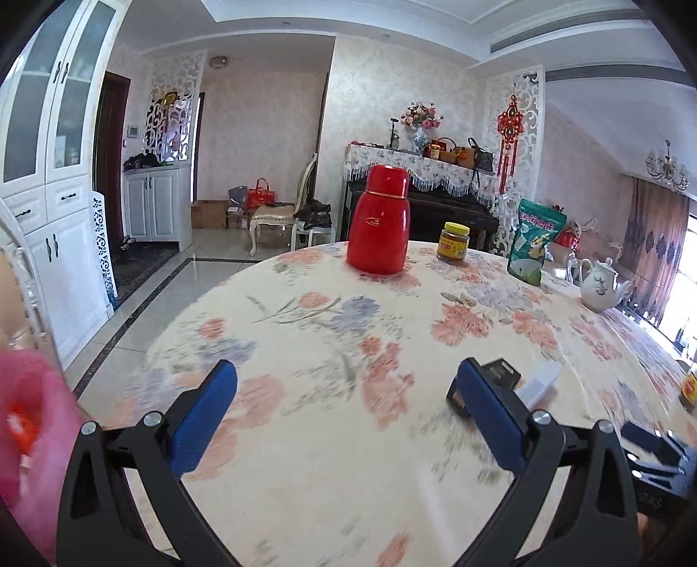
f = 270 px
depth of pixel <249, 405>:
0.23m
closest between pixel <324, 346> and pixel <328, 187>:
pixel <324, 346>
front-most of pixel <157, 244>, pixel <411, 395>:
pixel <411, 395>
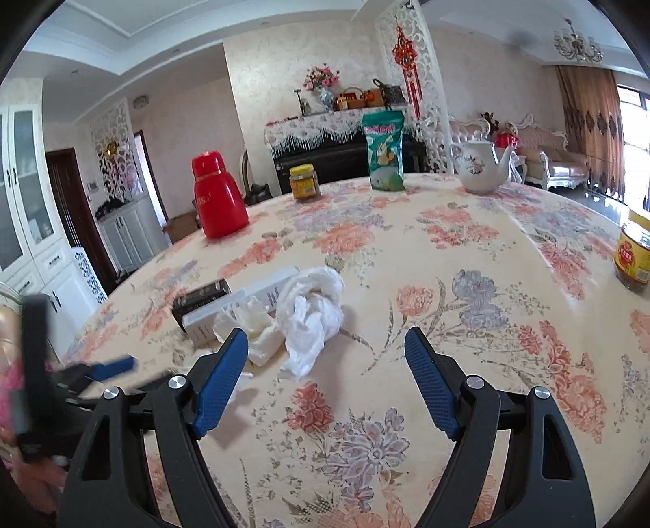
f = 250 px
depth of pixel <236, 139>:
3.39m
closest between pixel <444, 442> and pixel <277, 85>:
pixel <444, 442>
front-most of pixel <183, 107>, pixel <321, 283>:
pixel <321, 283>
